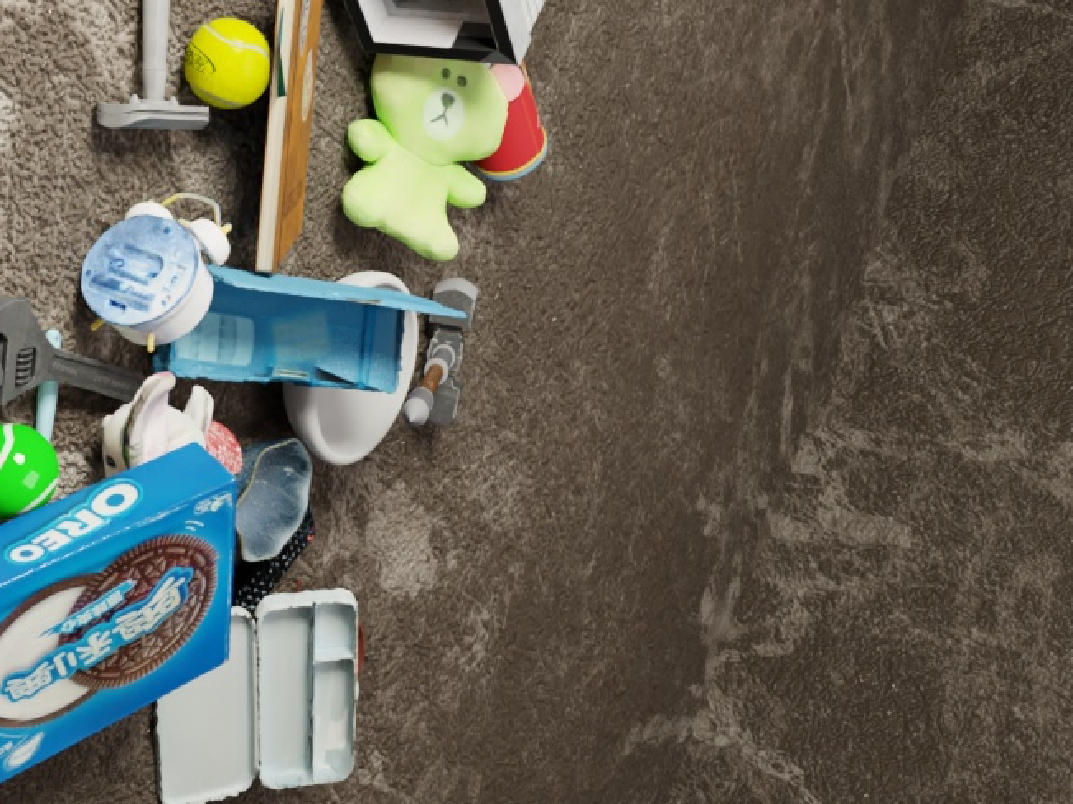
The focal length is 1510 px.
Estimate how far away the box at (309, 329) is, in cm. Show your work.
Opposite edges: (154, 362), (467, 317)
Actual size ≈ 25.0 cm
Size in the image = √((467 - 154)² + (362 - 317)²) = 316 px
Depth = focal length × actual size / size in the image = 1510 × 25.0 / 316 = 119.5 cm
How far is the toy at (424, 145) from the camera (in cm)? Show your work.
Opposite edges: (476, 61), (423, 257)
Actual size ≈ 18.2 cm
Size in the image = √((476 - 423)² + (257 - 61)²) = 203 px
Depth = focal length × actual size / size in the image = 1510 × 18.2 / 203 = 135.4 cm
